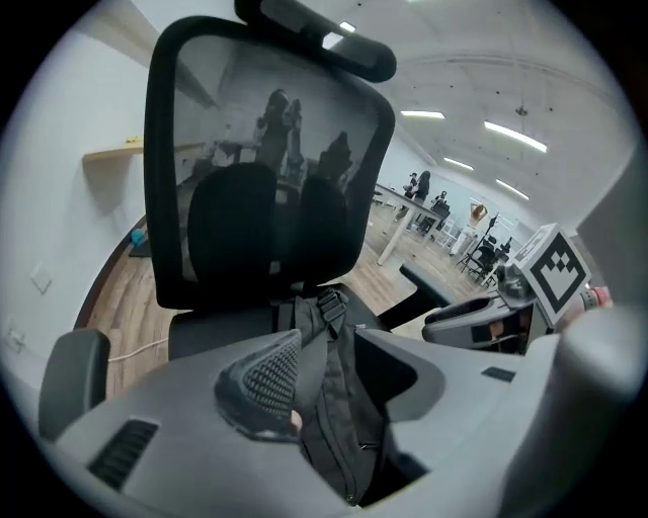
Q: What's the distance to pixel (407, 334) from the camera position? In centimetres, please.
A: That's 100.9 centimetres.
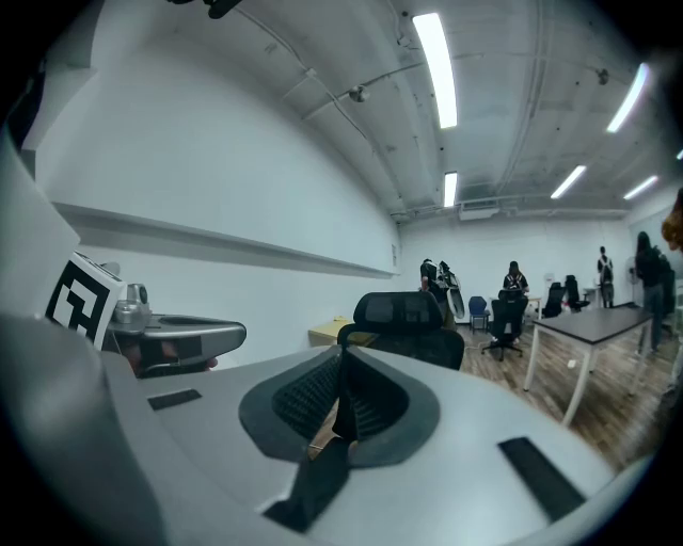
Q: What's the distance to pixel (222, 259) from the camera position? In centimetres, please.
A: That's 92.2 centimetres.
